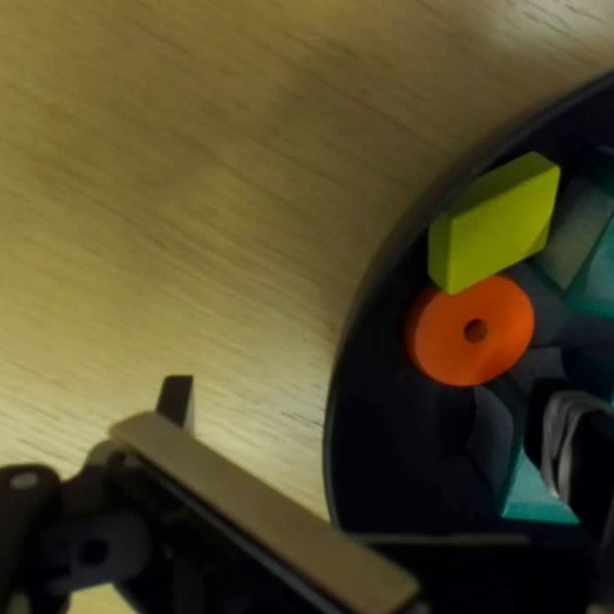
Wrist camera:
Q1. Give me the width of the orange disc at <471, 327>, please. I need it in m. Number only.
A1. 0.037

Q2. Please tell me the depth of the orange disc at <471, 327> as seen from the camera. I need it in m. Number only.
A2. 0.185

